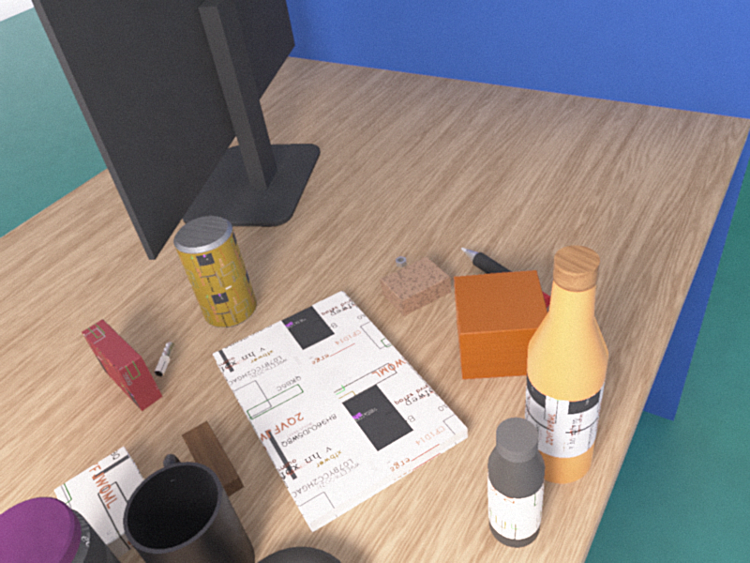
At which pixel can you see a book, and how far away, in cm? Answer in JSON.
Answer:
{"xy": [336, 406], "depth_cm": 64.7}

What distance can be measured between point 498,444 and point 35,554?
319 millimetres

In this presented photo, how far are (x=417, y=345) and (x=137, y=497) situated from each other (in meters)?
0.329

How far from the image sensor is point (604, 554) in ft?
4.113

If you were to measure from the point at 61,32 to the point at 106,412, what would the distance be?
38.2cm

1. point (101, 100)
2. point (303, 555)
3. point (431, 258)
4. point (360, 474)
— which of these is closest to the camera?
point (303, 555)

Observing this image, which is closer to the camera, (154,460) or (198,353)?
(154,460)

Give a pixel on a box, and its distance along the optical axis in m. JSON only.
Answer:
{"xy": [123, 364], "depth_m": 0.657}

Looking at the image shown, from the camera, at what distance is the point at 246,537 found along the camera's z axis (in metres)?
0.539

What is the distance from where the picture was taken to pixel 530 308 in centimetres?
64.2

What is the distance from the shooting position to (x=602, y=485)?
0.565m

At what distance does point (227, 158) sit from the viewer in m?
1.071

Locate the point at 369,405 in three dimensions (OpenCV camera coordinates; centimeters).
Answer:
(-0.5, 12.3, 64.3)

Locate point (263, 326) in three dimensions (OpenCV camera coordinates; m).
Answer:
(-0.132, 0.053, 0.771)

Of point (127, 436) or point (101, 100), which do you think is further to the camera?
point (127, 436)

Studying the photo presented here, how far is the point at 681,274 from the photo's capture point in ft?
2.457

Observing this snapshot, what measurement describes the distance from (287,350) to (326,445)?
0.137 m

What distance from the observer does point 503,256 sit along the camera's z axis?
0.812 metres

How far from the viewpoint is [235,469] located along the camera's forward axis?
2.049ft
